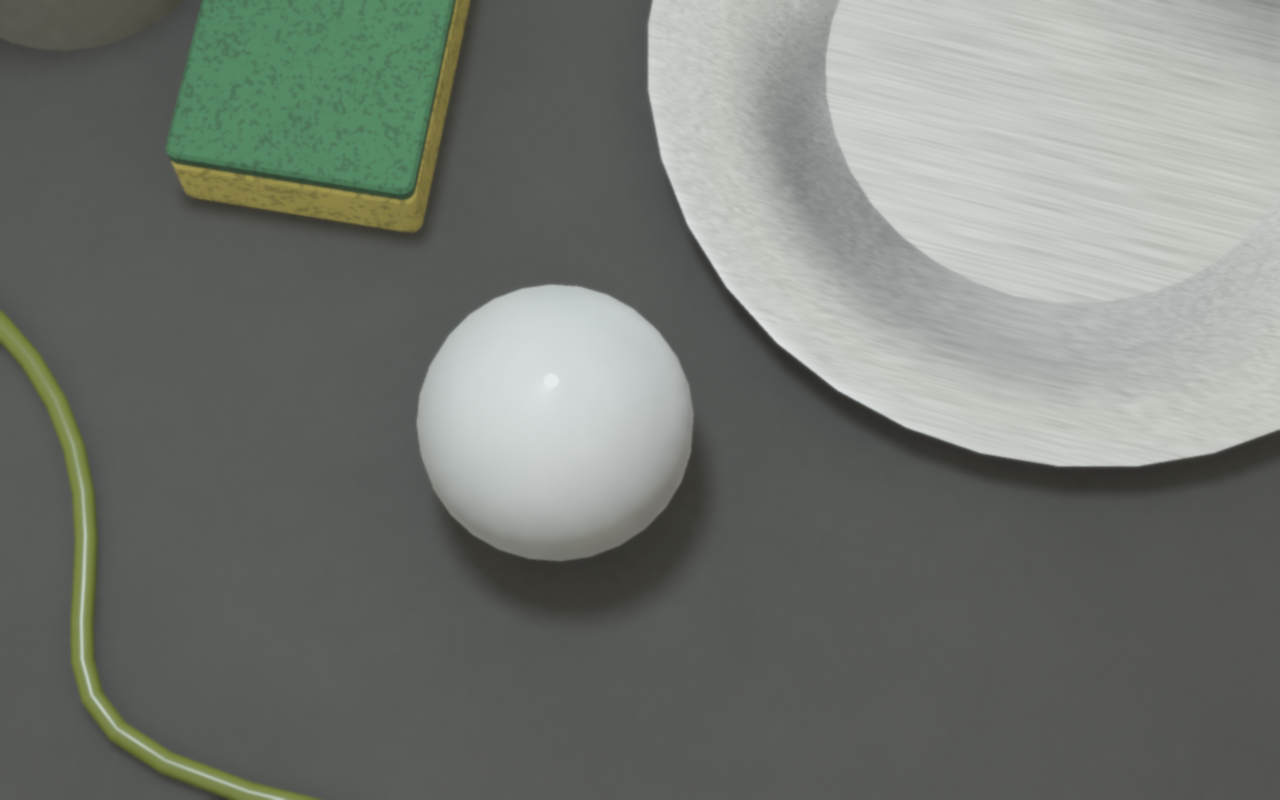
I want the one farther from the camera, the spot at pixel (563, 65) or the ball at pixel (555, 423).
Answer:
the spot at pixel (563, 65)
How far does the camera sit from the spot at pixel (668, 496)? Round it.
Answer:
57 centimeters
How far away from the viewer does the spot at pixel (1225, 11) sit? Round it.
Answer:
65 centimeters
